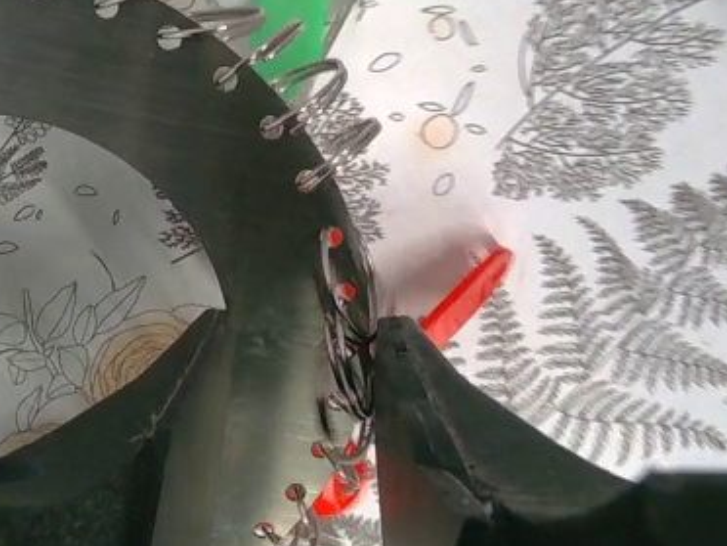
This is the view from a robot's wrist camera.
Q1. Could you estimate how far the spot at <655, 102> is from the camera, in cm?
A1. About 20.2 centimeters

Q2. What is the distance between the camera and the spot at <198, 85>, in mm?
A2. About 127 millimeters

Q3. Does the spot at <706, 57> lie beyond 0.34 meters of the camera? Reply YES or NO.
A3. NO

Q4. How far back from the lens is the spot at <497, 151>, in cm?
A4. About 19.9 centimeters

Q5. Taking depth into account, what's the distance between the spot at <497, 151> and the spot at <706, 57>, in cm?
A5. About 6.0 centimeters

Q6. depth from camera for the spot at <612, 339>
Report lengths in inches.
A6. About 8.7 inches

